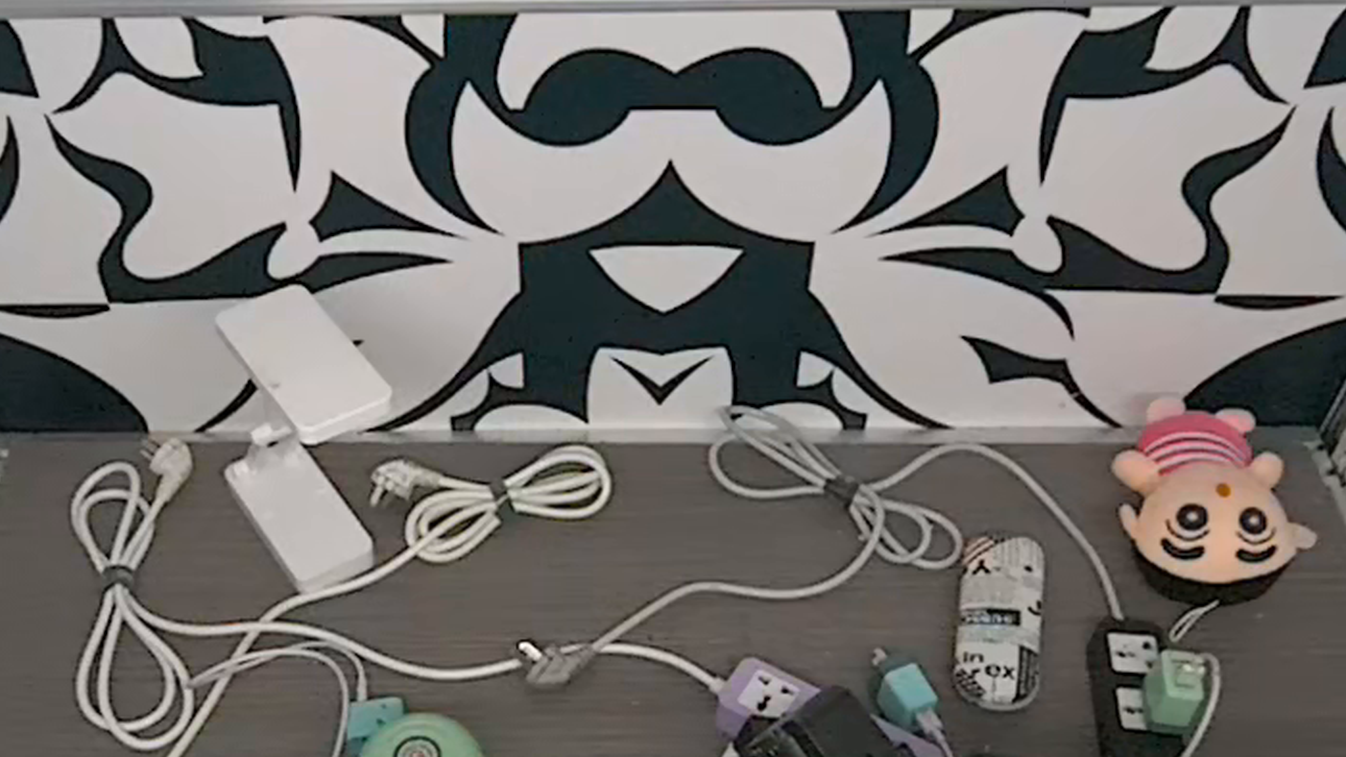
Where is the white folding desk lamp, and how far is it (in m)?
(313, 387), 0.910 m
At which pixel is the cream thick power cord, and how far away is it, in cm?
(553, 663), 104.9 cm
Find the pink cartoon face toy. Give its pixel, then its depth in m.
(1204, 515), 1.065 m
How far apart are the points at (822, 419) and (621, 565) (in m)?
0.24
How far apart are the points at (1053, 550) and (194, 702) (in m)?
0.67
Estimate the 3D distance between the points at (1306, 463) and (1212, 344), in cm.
13.8
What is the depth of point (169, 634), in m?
1.08
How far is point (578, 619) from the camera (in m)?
1.09
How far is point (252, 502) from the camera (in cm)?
115.0
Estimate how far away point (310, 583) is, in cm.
111.3
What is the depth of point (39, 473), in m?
1.21
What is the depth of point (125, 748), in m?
1.02
